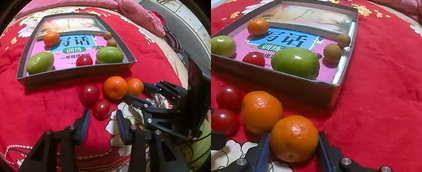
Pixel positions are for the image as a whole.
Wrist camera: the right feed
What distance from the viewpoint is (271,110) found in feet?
0.367

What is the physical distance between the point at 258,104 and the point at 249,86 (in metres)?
0.056

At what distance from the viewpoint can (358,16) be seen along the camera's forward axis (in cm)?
32.8

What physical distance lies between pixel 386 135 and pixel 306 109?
0.089m

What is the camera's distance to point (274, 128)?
0.339 feet

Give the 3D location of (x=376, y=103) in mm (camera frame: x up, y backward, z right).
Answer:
(-18, -146, 69)

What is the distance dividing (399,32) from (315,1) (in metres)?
0.238

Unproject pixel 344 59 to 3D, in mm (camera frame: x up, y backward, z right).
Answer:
(39, -197, 42)

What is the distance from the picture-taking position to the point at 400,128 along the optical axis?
12.5 centimetres

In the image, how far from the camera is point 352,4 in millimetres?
397

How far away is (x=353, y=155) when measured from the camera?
10.6 cm

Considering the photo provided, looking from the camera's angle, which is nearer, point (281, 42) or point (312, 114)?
point (312, 114)

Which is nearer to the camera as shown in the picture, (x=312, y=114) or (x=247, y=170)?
(x=247, y=170)

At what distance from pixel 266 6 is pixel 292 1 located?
0.085m

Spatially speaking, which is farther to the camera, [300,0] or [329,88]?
[300,0]

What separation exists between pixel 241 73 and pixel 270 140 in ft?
0.318

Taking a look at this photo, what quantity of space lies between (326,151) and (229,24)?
274 millimetres

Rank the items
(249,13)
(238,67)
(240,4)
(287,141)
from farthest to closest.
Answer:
1. (240,4)
2. (249,13)
3. (238,67)
4. (287,141)

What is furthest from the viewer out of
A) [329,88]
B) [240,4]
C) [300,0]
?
[240,4]

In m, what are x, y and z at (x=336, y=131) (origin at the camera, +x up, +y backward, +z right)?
(-0.042, -0.123, 0.020)

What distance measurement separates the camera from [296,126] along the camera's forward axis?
0.326 feet

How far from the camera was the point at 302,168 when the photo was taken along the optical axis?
100 millimetres

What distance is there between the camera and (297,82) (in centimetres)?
12.6
